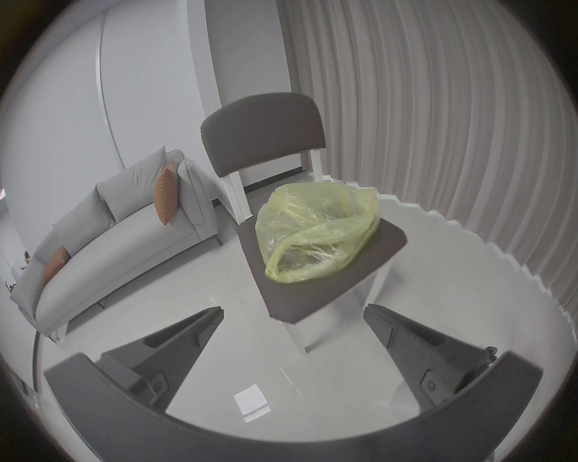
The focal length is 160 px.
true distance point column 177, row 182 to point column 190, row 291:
67.3cm.
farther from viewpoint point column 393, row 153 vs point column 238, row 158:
Point column 393, row 153.
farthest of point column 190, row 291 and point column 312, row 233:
Point column 190, row 291.
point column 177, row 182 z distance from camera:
79.9cm.
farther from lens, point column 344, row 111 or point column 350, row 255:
Point column 344, row 111.
